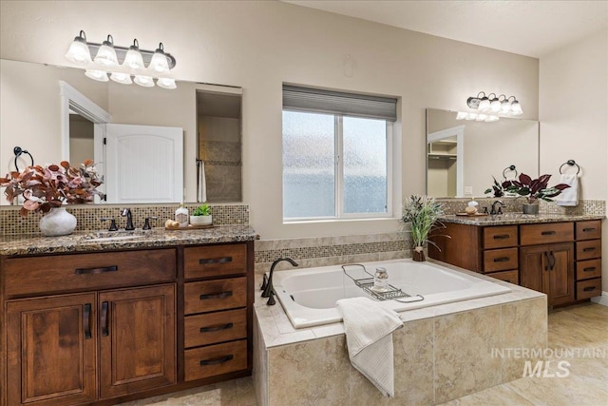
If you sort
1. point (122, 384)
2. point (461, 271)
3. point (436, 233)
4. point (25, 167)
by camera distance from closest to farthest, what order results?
point (122, 384) → point (25, 167) → point (461, 271) → point (436, 233)

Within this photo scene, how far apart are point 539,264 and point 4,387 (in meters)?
3.73

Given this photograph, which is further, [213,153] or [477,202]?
[477,202]

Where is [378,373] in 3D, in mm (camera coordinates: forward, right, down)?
(1357, 345, 786)

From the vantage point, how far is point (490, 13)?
2549 millimetres

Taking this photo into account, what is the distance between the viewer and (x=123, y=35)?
205 centimetres

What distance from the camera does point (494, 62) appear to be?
319 cm

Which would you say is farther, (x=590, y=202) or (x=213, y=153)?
(x=590, y=202)

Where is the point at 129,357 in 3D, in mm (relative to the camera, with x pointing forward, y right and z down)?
(1576, -936, 826)

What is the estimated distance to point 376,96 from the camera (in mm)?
2715

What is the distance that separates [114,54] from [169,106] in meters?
0.43

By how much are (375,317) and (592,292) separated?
284cm

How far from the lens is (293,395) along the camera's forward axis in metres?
1.32

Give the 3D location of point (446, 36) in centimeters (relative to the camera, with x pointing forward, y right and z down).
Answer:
(289, 140, -164)

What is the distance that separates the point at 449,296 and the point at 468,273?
2.27 ft

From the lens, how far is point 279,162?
94.1 inches

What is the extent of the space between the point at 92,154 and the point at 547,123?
14.6 ft

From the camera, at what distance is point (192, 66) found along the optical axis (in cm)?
219

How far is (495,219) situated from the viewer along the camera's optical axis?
2.59 m

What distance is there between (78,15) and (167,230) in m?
1.55

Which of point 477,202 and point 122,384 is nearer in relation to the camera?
point 122,384

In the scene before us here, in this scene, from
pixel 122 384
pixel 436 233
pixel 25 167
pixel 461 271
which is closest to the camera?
pixel 122 384

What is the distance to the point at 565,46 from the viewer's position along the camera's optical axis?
3143 mm
